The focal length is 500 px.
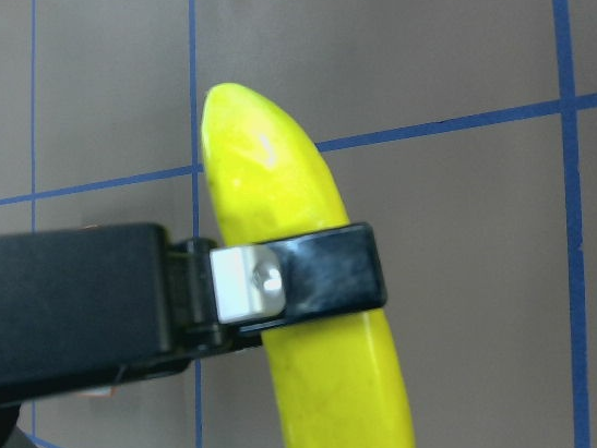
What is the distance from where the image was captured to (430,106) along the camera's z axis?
423mm

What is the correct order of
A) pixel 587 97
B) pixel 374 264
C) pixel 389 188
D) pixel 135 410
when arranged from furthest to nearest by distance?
pixel 135 410
pixel 389 188
pixel 587 97
pixel 374 264

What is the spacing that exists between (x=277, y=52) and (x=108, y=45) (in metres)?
0.317

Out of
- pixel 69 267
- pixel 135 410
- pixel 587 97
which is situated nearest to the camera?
pixel 69 267

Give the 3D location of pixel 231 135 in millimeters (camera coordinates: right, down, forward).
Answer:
(-19, -26, 147)

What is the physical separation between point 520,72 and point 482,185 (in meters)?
0.089

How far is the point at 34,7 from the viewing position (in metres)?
0.845

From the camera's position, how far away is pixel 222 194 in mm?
146

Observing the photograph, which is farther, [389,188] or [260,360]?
[260,360]

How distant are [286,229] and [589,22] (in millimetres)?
333

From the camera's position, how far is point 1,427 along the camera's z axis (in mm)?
159

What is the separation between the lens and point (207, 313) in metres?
0.114

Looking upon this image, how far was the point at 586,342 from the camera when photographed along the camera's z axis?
35.0 cm

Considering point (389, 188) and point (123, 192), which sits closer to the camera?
point (389, 188)

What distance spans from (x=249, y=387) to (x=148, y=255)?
18.47 inches

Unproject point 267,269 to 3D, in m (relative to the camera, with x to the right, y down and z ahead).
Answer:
(-0.007, 0.011, 0.121)

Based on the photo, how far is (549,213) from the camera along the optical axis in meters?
0.367

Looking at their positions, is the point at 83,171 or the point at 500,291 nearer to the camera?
the point at 500,291

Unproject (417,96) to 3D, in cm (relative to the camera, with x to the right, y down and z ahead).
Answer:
(10.2, -10.9, 43.0)

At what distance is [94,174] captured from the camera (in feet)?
2.391

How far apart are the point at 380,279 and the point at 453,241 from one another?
0.998 feet

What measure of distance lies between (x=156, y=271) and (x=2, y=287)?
0.093 ft

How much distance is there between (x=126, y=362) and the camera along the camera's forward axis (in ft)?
0.326
